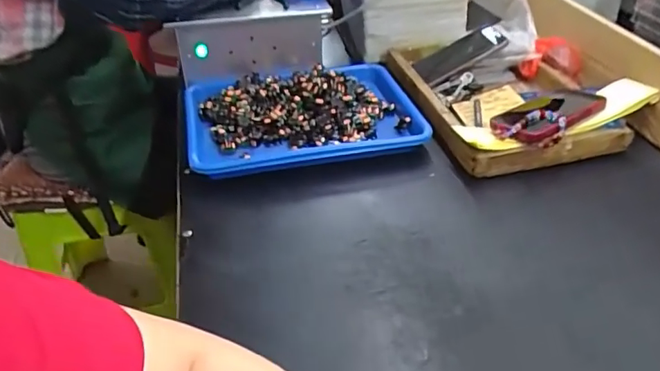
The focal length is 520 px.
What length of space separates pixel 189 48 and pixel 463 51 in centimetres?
48.4

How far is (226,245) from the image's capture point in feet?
1.937

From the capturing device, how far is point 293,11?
0.858m

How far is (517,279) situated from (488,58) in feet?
1.529

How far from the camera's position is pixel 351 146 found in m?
0.707

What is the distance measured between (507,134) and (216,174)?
38.7cm

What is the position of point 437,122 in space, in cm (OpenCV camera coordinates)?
(15.6, -9.2, 75.5)

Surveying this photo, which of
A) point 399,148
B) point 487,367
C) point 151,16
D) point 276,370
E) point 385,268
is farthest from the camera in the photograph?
point 151,16

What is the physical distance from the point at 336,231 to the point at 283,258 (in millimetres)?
74

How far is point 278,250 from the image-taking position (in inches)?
22.76

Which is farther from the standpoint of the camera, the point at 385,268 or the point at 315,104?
the point at 315,104

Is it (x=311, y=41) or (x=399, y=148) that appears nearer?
(x=399, y=148)

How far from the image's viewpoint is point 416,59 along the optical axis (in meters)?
0.956

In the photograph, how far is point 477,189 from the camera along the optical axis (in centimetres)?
68.0

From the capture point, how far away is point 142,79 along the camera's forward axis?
42.12 inches

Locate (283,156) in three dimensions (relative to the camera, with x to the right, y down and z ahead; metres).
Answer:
(-0.061, -0.038, 0.689)

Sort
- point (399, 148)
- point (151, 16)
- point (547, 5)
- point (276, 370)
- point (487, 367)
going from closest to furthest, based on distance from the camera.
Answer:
1. point (276, 370)
2. point (487, 367)
3. point (399, 148)
4. point (151, 16)
5. point (547, 5)

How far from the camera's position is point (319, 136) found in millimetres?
738

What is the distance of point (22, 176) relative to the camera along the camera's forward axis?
0.995m

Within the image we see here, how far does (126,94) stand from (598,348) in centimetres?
96.4

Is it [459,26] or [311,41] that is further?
[459,26]

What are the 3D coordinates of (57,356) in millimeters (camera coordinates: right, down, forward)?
(-122, 77, 233)

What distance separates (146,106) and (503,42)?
714 mm
